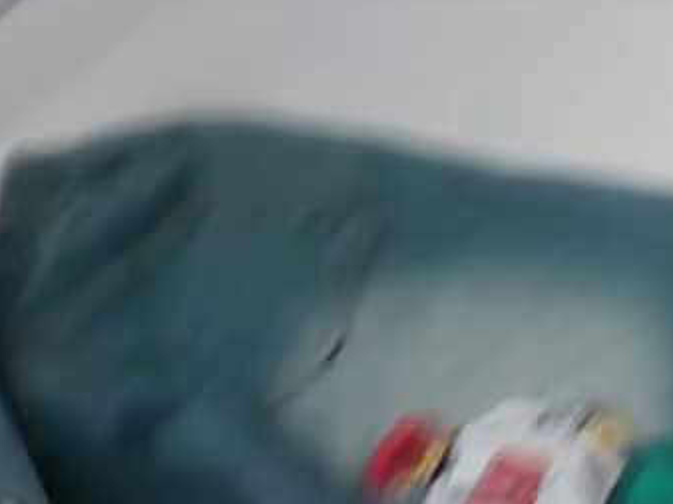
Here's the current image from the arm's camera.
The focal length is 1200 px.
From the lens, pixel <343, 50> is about 590 mm away.
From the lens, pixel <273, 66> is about 613 mm away.
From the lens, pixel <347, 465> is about 366 mm away.
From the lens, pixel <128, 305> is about 482 mm away.
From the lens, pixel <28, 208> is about 579 mm away.
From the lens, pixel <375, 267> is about 432 mm away.
